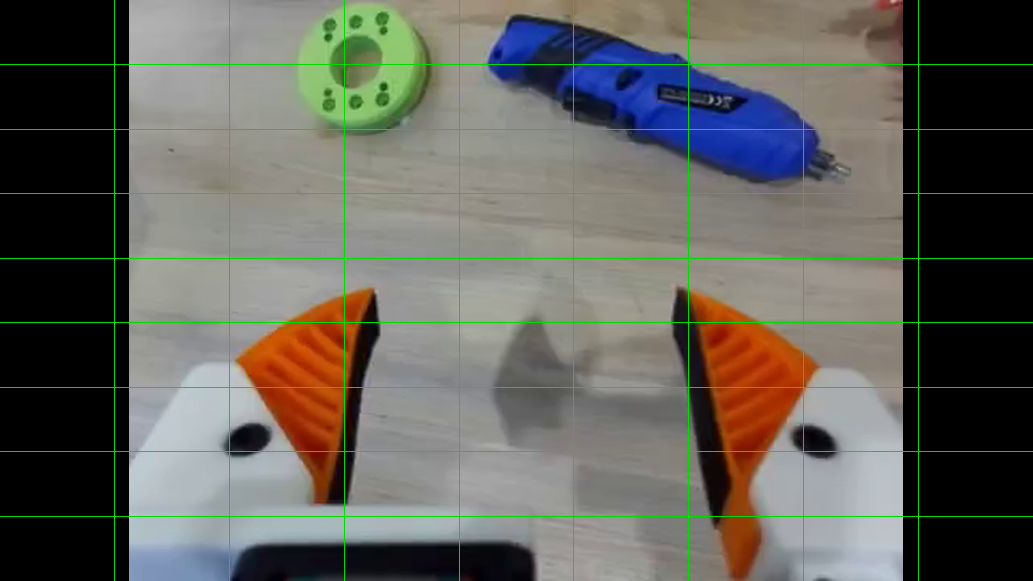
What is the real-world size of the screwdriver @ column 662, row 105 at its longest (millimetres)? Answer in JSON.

{"estimate_mm": 221}

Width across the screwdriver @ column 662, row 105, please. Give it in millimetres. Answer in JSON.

{"estimate_mm": 52}

